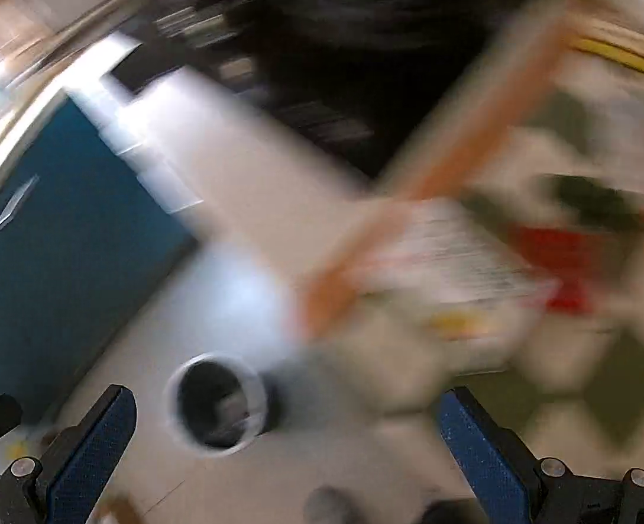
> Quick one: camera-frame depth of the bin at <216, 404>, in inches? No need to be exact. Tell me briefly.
I'd say 37 inches.
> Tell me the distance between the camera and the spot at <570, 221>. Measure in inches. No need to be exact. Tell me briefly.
Close to 9 inches.
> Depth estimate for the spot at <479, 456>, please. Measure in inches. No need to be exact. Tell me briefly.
It's about 3 inches away.
